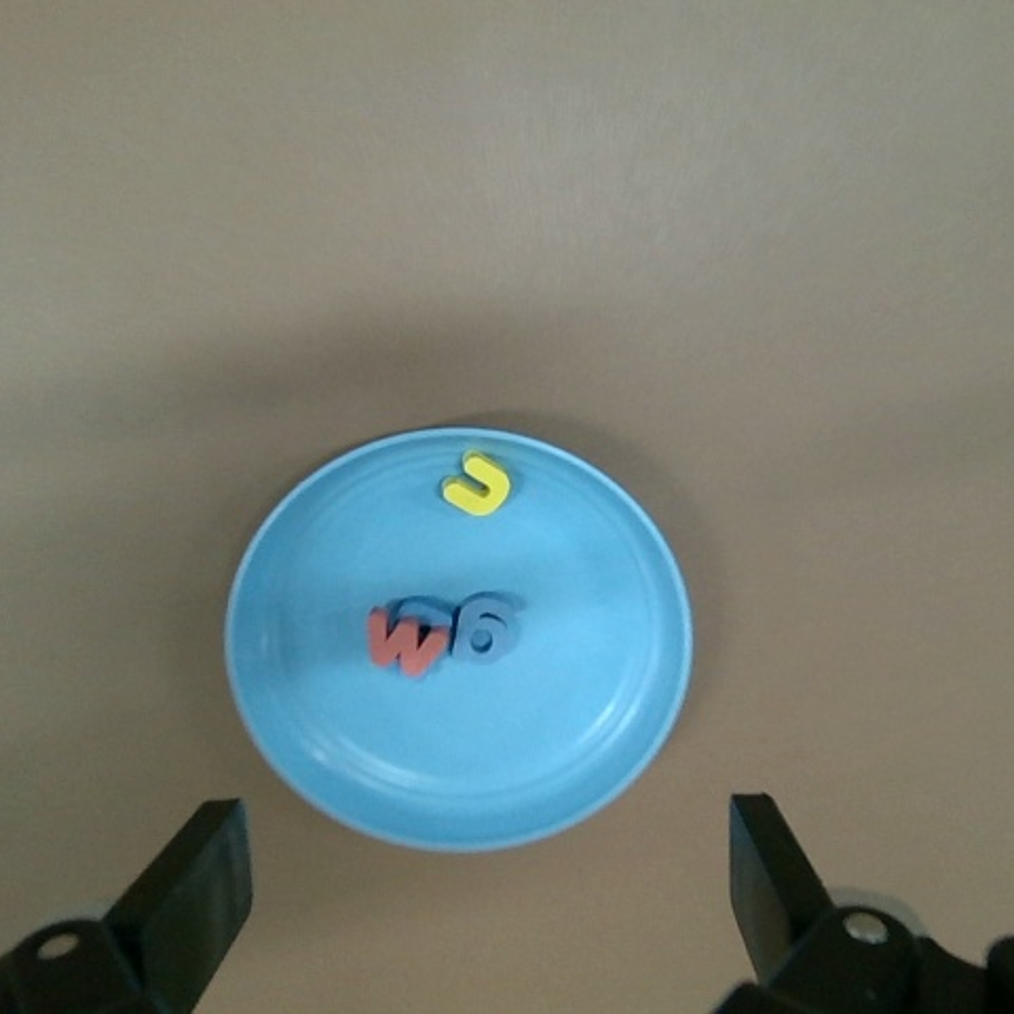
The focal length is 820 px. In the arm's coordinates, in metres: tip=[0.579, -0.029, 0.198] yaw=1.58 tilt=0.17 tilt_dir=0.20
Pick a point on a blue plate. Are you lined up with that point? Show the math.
Blue plate: at (436, 740)
Where the gripper would land: (500, 520)
Error right in the image ≈ -0.033 m
Error up in the image ≈ -0.107 m
Image right, in the arm's axes = (cos(yaw), sin(yaw)) = (cos(1.58), sin(1.58)) = (-0.009, 1.000)
Image up, in the arm's axes = (-sin(yaw), cos(yaw)) = (-1.000, -0.009)
Move = error right × image right + error up × image up = -0.033 × (-0.009, 1.000) + (-0.107) × (-1.000, -0.009) = (0.107, -0.032) m
New position = tip + move = (0.579, -0.029) + (0.107, -0.032) = (0.686, -0.061) m
Distance to move = √(0.107² + (-0.032)²) = 0.112 m
Lined up (within 0.02 m)? 0.112 ≥ 0.02, so no
